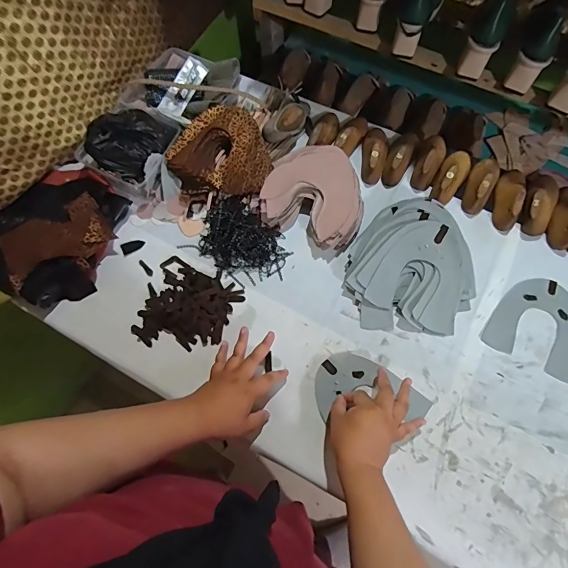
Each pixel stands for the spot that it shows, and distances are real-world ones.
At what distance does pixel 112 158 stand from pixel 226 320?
37.5 centimetres

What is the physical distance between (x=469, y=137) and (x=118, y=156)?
746mm

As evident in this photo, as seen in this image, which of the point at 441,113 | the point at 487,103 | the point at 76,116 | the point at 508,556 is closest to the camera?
the point at 508,556

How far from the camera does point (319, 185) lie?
70.4 centimetres

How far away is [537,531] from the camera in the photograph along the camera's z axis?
0.547m

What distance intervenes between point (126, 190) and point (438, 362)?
664mm

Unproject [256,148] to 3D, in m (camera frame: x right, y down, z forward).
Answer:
(-0.054, -0.260, 0.708)

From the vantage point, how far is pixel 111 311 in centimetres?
67.4

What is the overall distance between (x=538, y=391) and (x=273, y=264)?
48.4 cm

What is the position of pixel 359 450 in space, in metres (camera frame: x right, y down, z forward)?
(0.098, 0.214, 0.501)

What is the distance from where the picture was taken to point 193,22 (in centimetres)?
98.2

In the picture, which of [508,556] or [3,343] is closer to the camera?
[508,556]

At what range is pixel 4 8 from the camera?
0.555 meters

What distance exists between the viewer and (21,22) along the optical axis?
1.930 feet

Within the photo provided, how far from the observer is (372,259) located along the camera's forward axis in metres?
0.654

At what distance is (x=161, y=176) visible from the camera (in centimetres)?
72.7

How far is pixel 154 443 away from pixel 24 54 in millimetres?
664

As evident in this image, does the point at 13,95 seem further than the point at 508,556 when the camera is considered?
Yes

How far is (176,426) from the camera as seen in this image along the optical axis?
46.9cm

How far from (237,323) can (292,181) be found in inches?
11.10

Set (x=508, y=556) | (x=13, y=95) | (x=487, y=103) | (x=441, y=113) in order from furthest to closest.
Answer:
(x=487, y=103) → (x=441, y=113) → (x=13, y=95) → (x=508, y=556)

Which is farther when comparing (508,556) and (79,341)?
(79,341)

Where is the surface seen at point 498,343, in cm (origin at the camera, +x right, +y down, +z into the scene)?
(36.1, 9.9, 64.8)
